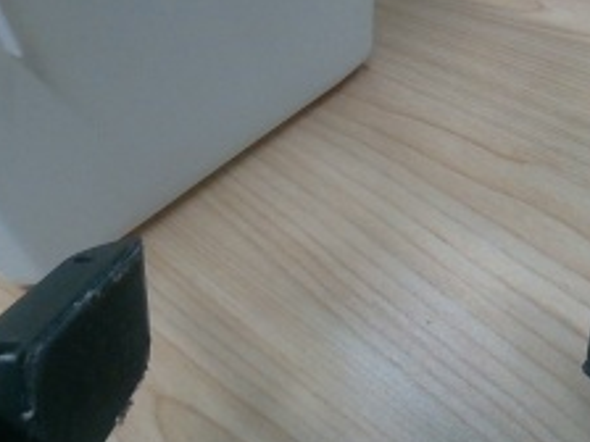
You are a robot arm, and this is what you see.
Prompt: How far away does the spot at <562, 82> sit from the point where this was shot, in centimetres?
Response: The spot at <562, 82> lies at roughly 21.1 cm from the camera.

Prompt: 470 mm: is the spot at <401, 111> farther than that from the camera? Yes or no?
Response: No.

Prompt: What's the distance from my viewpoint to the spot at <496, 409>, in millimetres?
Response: The camera is separated from the spot at <496, 409> by 127 mm.

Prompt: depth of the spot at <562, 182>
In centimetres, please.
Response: The camera is separated from the spot at <562, 182> by 17.4 cm.

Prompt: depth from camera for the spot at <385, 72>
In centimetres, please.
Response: The spot at <385, 72> is at a depth of 22.8 cm.

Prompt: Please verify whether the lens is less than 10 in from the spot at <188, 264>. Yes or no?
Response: Yes.

